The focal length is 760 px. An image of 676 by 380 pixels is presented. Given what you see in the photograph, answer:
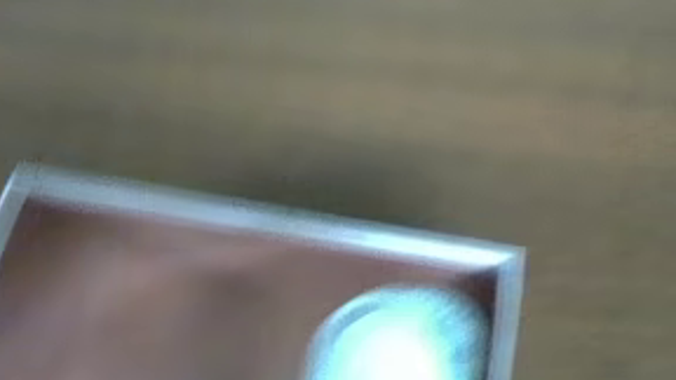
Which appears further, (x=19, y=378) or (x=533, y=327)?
(x=533, y=327)

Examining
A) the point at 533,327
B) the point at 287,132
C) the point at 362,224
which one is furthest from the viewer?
the point at 287,132

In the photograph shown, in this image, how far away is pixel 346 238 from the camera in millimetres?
294

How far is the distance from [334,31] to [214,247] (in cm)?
16.4

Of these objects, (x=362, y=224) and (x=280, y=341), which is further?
(x=362, y=224)

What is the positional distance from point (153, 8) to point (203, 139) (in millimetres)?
95

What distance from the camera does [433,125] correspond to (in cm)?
41.0

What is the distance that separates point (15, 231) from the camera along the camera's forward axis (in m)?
0.310

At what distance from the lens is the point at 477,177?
39.5cm

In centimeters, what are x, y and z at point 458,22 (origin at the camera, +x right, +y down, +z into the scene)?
(7.1, -9.7, 43.9)

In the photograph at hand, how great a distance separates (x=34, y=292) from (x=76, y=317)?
0.148ft

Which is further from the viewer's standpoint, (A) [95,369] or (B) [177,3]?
(B) [177,3]

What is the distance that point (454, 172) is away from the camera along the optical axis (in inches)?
15.64

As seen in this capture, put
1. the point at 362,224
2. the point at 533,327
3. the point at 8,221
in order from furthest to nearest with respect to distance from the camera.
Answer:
the point at 362,224
the point at 533,327
the point at 8,221

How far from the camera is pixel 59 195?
12.19 inches

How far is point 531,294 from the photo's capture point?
36.5 cm

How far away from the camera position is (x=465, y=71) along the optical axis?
0.424m

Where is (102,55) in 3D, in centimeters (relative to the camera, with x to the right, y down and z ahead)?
(-12.8, -7.4, 44.8)

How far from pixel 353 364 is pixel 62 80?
0.310 meters

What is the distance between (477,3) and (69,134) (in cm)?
23.7

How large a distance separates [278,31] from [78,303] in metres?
0.183

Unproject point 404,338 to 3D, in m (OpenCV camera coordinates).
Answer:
(0.017, 0.038, 0.191)

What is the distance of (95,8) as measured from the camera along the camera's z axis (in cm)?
46.4
